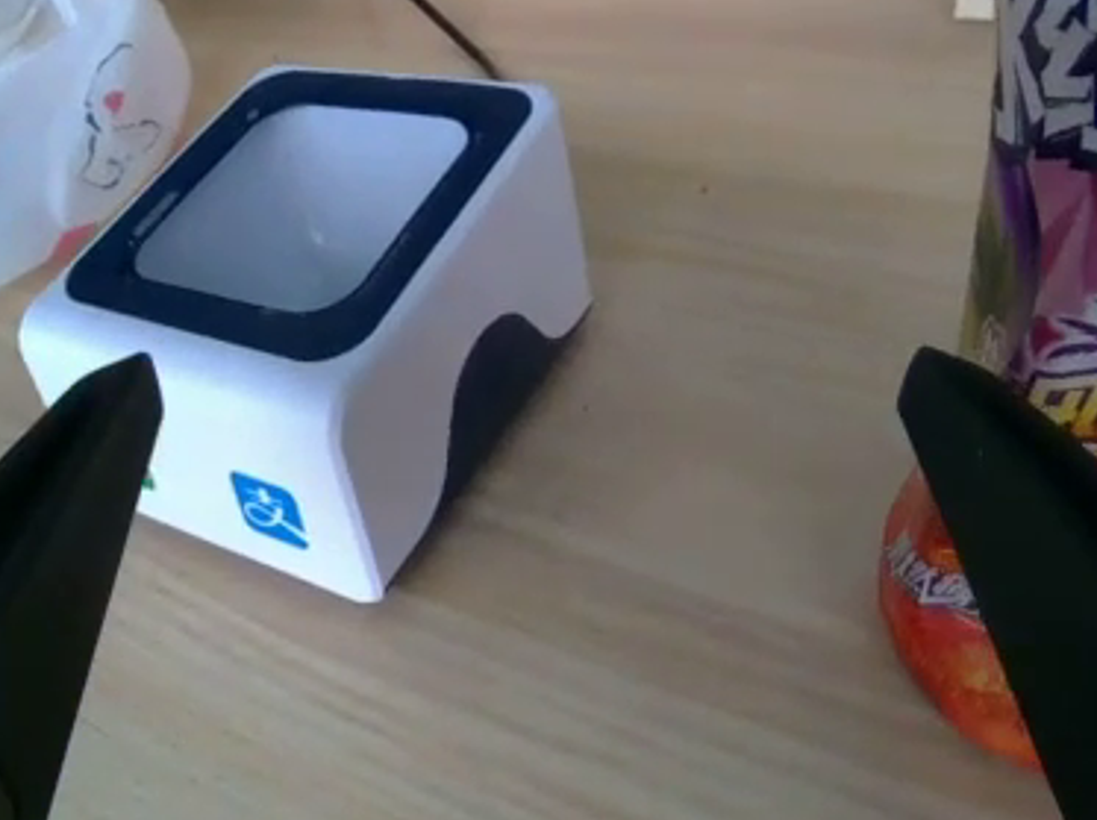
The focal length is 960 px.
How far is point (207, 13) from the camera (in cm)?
49.4
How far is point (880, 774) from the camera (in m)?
0.161
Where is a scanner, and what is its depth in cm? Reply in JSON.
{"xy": [310, 318], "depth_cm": 18.9}
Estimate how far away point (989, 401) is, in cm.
11.0
